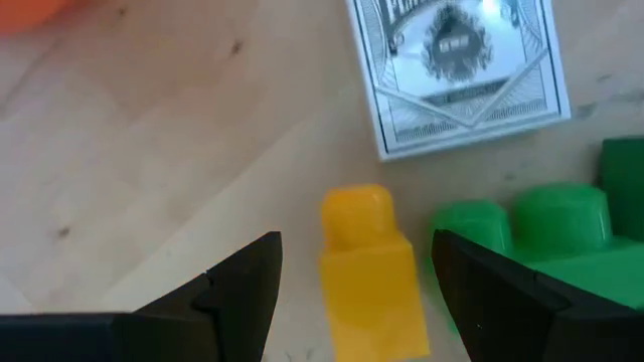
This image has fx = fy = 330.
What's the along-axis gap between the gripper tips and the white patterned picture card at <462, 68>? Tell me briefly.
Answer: 1.9 centimeters ahead.
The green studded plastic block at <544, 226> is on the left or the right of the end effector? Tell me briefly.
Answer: Right!
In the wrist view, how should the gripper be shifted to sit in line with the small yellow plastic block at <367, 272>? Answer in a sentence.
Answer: Move 0.4 centimeters to the right and 0.6 centimeters down to align with the small yellow plastic block at <367, 272>.
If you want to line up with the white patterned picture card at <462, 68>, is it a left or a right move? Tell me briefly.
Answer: Right, as far as I can tell.
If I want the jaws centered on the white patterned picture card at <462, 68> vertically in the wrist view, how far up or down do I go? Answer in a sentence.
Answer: Moving 5.5 centimeters up aligns it.
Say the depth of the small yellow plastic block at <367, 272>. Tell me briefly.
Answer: Somewhere near 10.3 centimeters.
